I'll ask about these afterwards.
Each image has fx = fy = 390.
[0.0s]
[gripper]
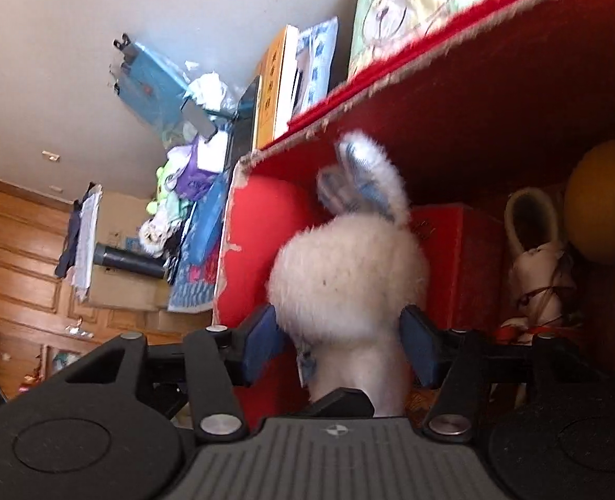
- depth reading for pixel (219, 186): 68.7cm.
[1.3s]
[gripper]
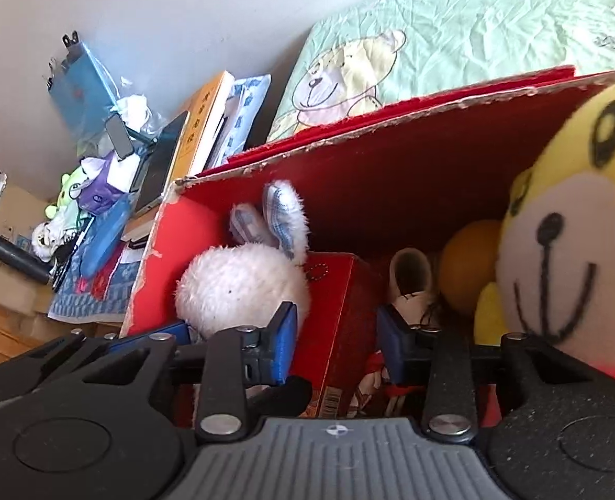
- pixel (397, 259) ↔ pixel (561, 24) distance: 29.5cm.
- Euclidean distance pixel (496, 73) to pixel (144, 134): 63.9cm.
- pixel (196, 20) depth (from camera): 57.9cm.
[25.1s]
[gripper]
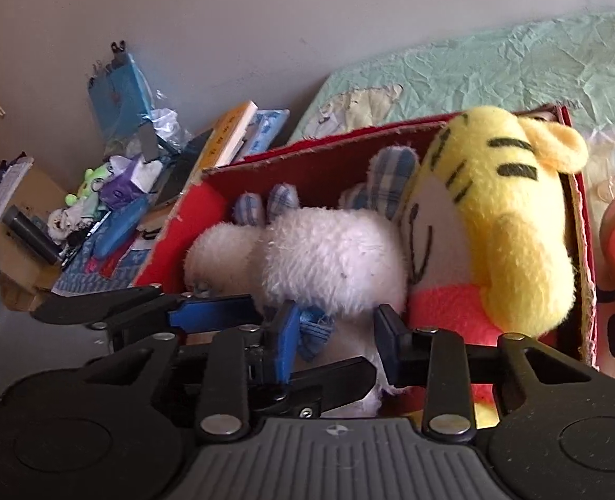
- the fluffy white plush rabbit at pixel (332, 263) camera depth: 16.0cm.
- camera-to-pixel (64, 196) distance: 111.3cm.
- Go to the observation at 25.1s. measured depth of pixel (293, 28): 62.4cm.
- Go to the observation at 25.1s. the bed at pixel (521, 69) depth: 40.2cm.
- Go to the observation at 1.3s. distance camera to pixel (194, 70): 68.7cm.
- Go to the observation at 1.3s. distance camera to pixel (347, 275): 23.7cm.
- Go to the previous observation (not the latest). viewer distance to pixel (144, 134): 69.7cm.
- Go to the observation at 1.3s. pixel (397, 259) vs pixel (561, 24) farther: Pixel (561, 24).
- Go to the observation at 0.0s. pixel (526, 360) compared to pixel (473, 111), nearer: Pixel (526, 360).
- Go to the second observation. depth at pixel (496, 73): 29.7cm.
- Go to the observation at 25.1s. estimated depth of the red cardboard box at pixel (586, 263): 11.9cm.
